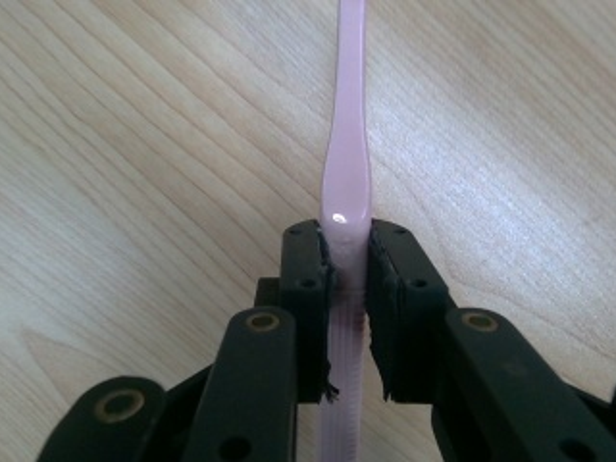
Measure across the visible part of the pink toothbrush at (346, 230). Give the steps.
True size ≈ 1.1 cm
Edges: (322, 230), (368, 231)
Apparent size = √((368 − 322)² + (231 − 230)²) = 46 px
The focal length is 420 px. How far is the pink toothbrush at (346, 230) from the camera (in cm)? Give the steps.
Distance = focal length × true size ÷ apparent size = 420 × 1.1 ÷ 46 = 10.0 cm
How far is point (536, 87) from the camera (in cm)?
14.2
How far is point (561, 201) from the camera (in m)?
0.143
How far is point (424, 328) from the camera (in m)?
0.077
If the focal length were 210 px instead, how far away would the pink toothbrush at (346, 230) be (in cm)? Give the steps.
Distance = focal length × true size ÷ apparent size = 210 × 1.1 ÷ 46 = 5.0 cm
